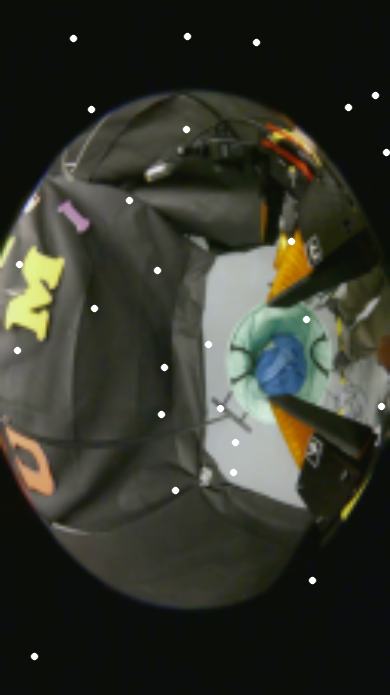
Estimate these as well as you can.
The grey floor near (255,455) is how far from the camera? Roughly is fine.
75 cm

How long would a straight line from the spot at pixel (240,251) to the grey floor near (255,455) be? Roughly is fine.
124 cm

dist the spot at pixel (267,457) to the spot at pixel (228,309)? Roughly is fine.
87 cm

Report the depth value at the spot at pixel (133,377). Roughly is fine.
59 cm

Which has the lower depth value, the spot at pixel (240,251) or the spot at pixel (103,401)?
the spot at pixel (103,401)

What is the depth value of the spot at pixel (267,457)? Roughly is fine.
70 cm

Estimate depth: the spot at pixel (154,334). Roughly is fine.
71 cm

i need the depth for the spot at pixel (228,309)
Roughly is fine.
100 cm

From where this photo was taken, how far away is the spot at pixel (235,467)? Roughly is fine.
79 cm

